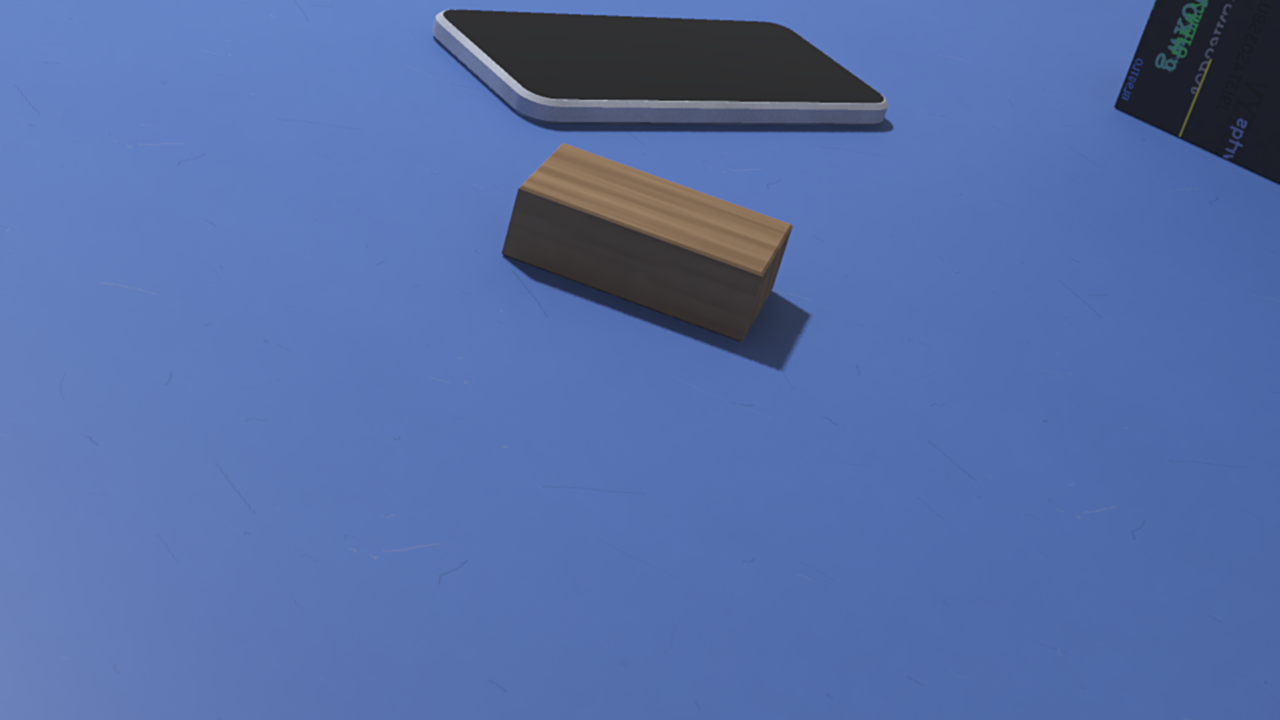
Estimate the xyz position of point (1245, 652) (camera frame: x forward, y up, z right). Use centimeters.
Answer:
(49.6, -6.6, 13.8)

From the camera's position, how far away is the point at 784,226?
1.934 ft

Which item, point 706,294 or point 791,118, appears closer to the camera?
point 706,294

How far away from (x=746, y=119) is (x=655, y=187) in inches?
4.92

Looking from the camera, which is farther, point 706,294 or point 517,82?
point 517,82

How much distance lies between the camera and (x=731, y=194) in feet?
2.148

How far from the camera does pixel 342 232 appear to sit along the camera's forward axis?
1.848ft

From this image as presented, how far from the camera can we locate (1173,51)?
2.659 feet

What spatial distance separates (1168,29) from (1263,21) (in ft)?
0.118

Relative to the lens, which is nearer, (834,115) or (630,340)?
(630,340)

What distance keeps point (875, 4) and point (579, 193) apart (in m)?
0.330

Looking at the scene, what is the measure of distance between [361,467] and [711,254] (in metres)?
0.132

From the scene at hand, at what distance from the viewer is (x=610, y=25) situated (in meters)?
0.736

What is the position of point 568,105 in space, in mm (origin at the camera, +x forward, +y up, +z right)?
(665, 77, -22)

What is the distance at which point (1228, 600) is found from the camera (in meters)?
0.515

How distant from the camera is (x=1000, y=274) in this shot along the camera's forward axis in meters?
0.655

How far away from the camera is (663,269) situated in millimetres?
565
